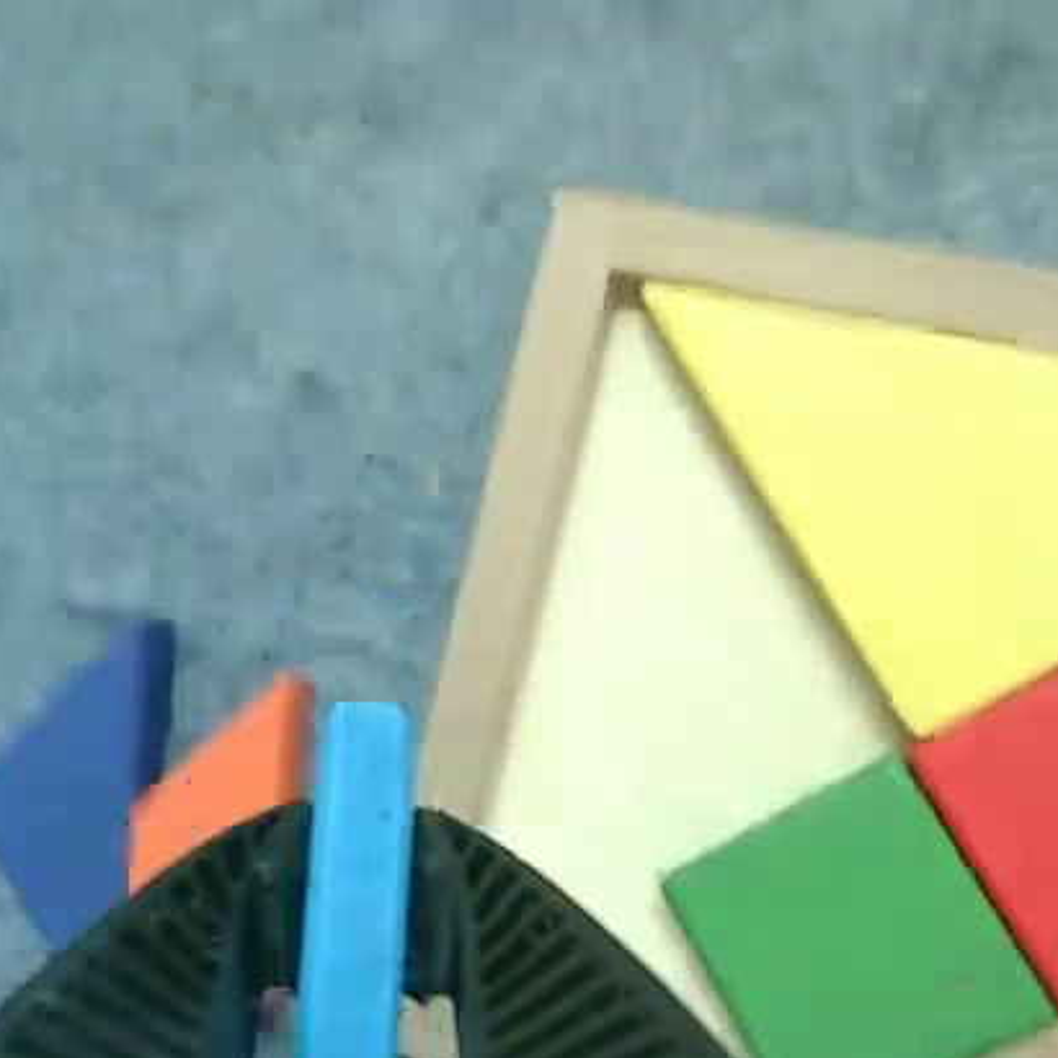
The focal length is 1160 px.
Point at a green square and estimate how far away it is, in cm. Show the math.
Location: (858, 940)
Endpoints: (735, 1018), (976, 884)
Span in pixels = √((976 − 735)² + (1018 − 884)²) = 276 px
Real span ≈ 3.5 cm
Depth = focal length × real span ÷ span in pixels = 1160 × 3.5 ÷ 276 = 14.7 cm
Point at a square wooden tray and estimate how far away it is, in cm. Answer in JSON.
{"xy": [517, 489], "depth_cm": 16.7}
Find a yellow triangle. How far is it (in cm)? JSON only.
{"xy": [966, 489], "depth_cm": 14.7}
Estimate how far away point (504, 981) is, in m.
0.099
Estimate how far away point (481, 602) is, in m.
0.168
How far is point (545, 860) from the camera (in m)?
0.169
